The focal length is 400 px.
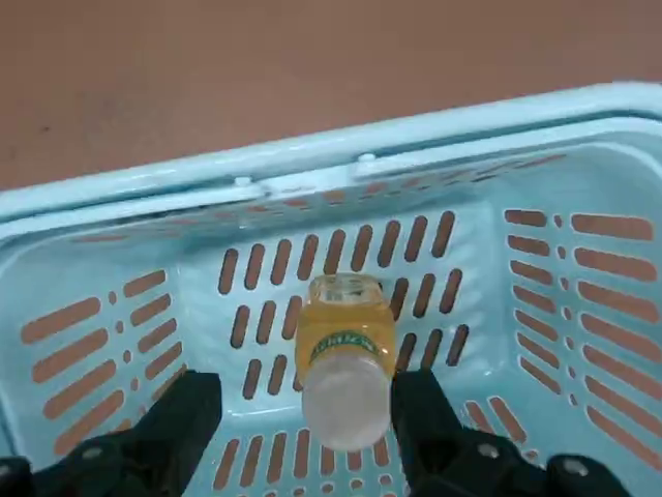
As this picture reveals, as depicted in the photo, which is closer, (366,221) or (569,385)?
(569,385)

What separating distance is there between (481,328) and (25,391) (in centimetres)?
30.3

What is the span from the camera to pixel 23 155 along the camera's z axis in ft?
1.026

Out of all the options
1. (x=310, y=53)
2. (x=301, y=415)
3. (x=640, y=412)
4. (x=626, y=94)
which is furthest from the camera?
(x=301, y=415)

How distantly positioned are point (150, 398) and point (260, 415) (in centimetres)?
10.6

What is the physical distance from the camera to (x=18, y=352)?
0.174m

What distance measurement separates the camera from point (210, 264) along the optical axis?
32.2cm

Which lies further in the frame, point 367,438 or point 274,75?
point 274,75

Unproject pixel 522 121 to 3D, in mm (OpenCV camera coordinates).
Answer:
(64, -44, 134)

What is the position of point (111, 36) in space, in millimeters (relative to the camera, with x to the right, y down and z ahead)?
(-169, -163, 300)

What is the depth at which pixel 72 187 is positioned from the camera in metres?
0.140

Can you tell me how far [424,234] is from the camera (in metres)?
0.320

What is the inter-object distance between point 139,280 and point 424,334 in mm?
222

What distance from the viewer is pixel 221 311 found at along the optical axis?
1.075ft

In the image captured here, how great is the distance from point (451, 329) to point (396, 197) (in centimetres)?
12.0

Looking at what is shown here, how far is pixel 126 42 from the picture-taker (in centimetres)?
30.0

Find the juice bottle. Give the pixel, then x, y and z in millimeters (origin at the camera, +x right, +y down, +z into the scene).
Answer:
(341, 353), at (4, 47, 188)

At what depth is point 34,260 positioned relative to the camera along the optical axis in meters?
0.168
